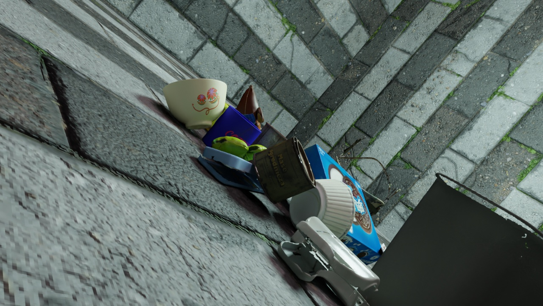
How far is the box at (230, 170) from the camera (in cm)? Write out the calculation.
Endpoints: (198, 159), (259, 182)
Physical span ≈ 11.0 cm
Span in pixels = √((259 − 198)² + (182 − 159)²) = 65 px
Focal length ≈ 390 px
Distance from the camera = focal length × physical span ÷ span in pixels = 390 × 11.0 ÷ 65 = 66.0 cm
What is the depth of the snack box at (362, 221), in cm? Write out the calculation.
Endpoints: (317, 144), (369, 264)
Physical span ≈ 27.7 cm
Span in pixels = √((369 − 317)² + (264 − 144)²) = 131 px
Distance from the camera = focal length × physical span ÷ span in pixels = 390 × 27.7 ÷ 131 = 82.5 cm
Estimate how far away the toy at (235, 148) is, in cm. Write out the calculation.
Endpoints: (215, 138), (260, 151)
Physical span ≈ 8.2 cm
Span in pixels = √((260 − 215)² + (151 − 138)²) = 47 px
Distance from the camera = focal length × physical span ÷ span in pixels = 390 × 8.2 ÷ 47 = 68.0 cm
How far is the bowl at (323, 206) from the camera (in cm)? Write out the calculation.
Endpoints: (289, 209), (355, 210)
Physical span ≈ 11.4 cm
Span in pixels = √((355 − 289)² + (210 − 209)²) = 66 px
Distance from the camera = focal length × physical span ÷ span in pixels = 390 × 11.4 ÷ 66 = 67.4 cm
